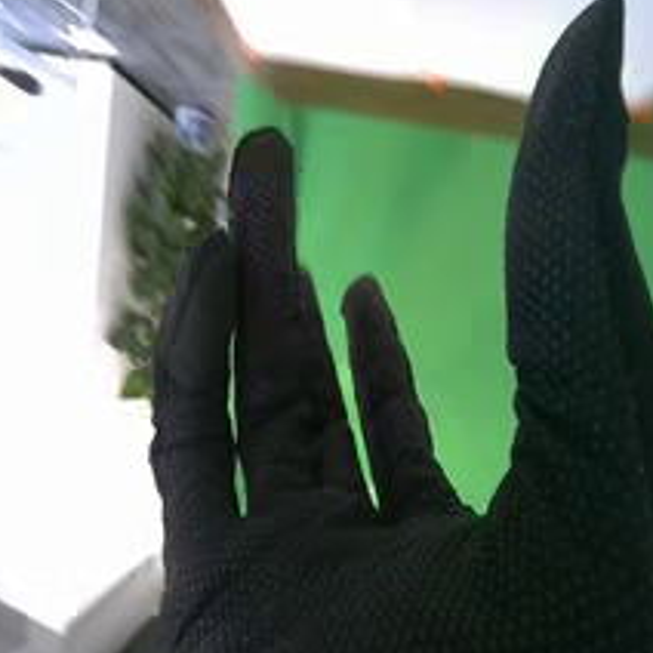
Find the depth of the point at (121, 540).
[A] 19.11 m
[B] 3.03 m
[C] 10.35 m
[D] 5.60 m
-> [B] 3.03 m
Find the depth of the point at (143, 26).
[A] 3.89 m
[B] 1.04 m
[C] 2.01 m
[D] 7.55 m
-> [C] 2.01 m
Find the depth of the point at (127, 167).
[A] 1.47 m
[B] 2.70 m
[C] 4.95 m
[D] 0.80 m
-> [B] 2.70 m
